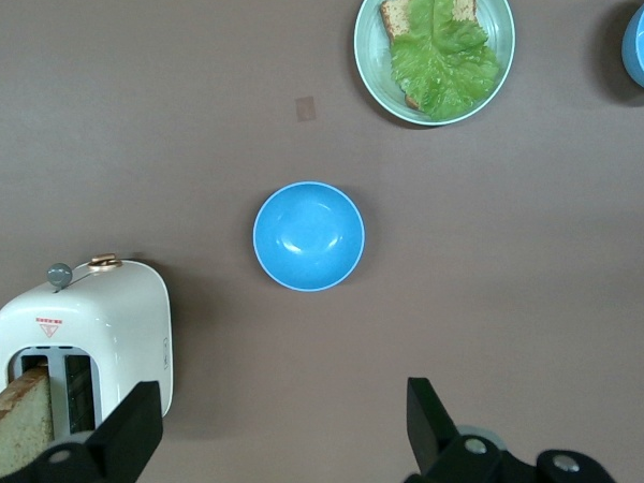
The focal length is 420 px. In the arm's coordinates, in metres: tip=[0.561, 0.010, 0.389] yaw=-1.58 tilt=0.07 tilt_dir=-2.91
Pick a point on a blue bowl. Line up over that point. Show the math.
Blue bowl: at (307, 236)
Where the gripper would land: (299, 231)
Offset right in the picture ≈ 0.010 m
Offset up in the picture ≈ -0.007 m
Picture right, in the arm's axes = (cos(yaw), sin(yaw)) = (cos(-1.58), sin(-1.58)) = (-0.009, -1.000)
Picture up, in the arm's axes = (-sin(yaw), cos(yaw)) = (1.000, -0.009)
Move = offset right × picture right + offset up × picture up = 0.010 × (-0.009, -1.000) + (-0.007) × (1.000, -0.009) = (-0.007, -0.010) m
Goal = tip + move = (0.561, 0.010) + (-0.007, -0.010) = (0.554, 0.000) m
Distance to move = √((-0.007)² + (-0.010)²) = 0.012 m
Lined up before moving (within 0.02 m)? 0.012 < 0.02, so yes
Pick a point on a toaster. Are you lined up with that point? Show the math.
Toaster: at (96, 324)
Where the gripper would land: (299, 231)
Offset right in the picture ≈ -0.200 m
Offset up in the picture ≈ -0.065 m
Picture right, in the arm's axes = (cos(yaw), sin(yaw)) = (cos(-1.58), sin(-1.58)) = (-0.009, -1.000)
Picture up, in the arm's axes = (-sin(yaw), cos(yaw)) = (1.000, -0.009)
Move = offset right × picture right + offset up × picture up = -0.200 × (-0.009, -1.000) + (-0.065) × (1.000, -0.009) = (-0.063, 0.201) m
Goal = tip + move = (0.561, 0.010) + (-0.063, 0.201) = (0.498, 0.211) m
Distance to move = √((-0.063)² + 0.201²) = 0.211 m
Lined up (within 0.02 m)? 0.211 ≥ 0.02, so no
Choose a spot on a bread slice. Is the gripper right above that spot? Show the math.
Bread slice: at (12, 434)
Where the gripper would land: (299, 231)
Offset right in the picture ≈ -0.261 m
Offset up in the picture ≈ -0.148 m
Picture right, in the arm's axes = (cos(yaw), sin(yaw)) = (cos(-1.58), sin(-1.58)) = (-0.009, -1.000)
Picture up, in the arm's axes = (-sin(yaw), cos(yaw)) = (1.000, -0.009)
Move = offset right × picture right + offset up × picture up = -0.261 × (-0.009, -1.000) + (-0.148) × (1.000, -0.009) = (-0.146, 0.262) m
Goal = tip + move = (0.561, 0.010) + (-0.146, 0.262) = (0.415, 0.272) m
Distance to move = √((-0.146)² + 0.262²) = 0.300 m
Lined up (within 0.02 m)? 0.300 ≥ 0.02, so no
